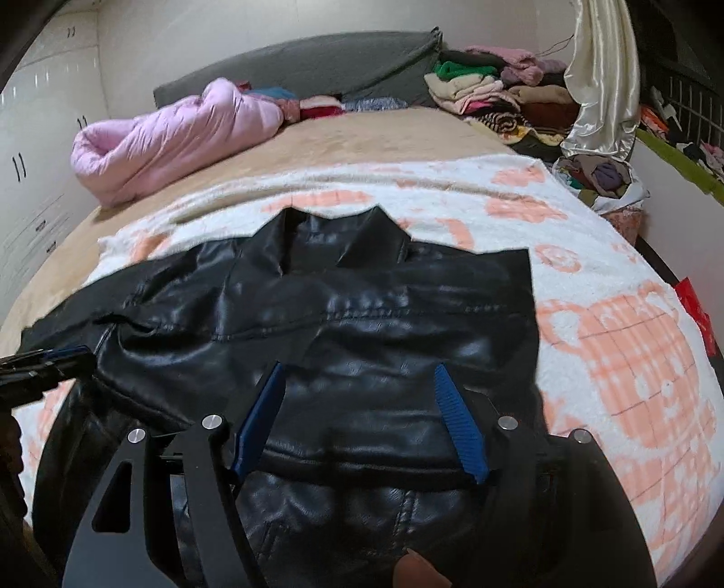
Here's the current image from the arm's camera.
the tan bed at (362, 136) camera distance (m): 0.792
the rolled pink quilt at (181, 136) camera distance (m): 0.666
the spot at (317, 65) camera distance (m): 1.314
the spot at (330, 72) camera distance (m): 1.344
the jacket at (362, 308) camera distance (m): 0.196
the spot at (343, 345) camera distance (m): 0.183
